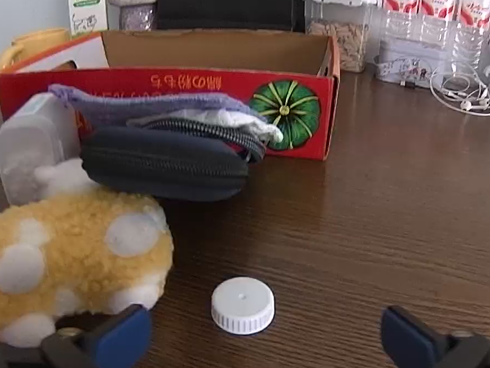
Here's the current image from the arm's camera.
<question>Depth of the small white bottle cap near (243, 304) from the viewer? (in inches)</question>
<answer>Approximately 7.2 in</answer>
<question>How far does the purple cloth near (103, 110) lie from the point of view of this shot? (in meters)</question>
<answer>Approximately 0.238 m</answer>
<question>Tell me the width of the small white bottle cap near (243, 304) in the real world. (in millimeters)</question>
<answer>Approximately 28 mm</answer>
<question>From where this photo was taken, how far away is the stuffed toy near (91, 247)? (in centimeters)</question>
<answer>Approximately 15.4 cm</answer>
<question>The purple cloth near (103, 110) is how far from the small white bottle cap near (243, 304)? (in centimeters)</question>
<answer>Approximately 15.1 cm</answer>
